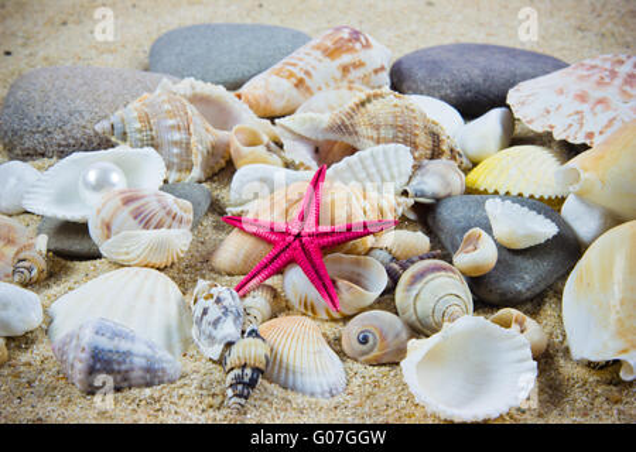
the white seashell at (71, 173) length estimate: 0.054 m
farther object (the seashell at (379, 126) | the pink starfish): the seashell
estimated 3D distance, the pink starfish at (303, 242) to the seashell at (379, 126): 0.076 m
